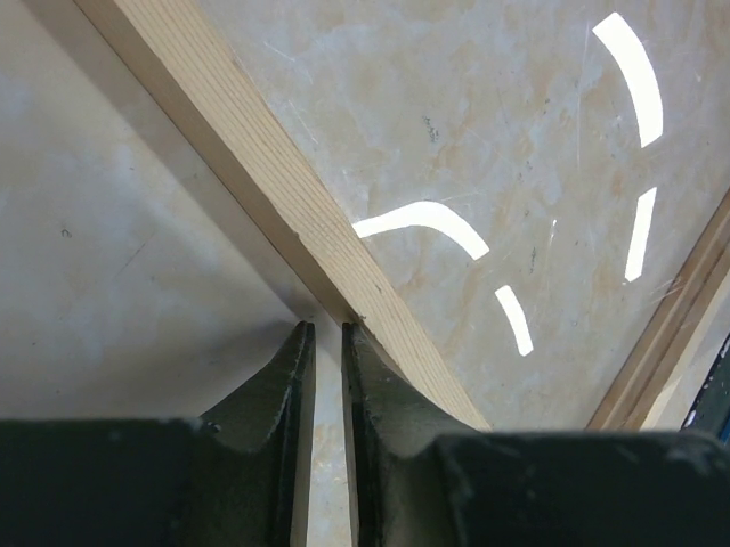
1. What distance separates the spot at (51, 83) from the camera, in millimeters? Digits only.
103
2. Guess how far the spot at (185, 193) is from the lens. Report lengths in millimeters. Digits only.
124
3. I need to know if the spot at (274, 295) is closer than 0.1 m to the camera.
no
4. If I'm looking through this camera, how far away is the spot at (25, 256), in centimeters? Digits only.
10.4
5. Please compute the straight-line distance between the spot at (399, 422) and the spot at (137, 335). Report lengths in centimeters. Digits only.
7.7
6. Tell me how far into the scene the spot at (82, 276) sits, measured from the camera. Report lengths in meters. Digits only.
0.112
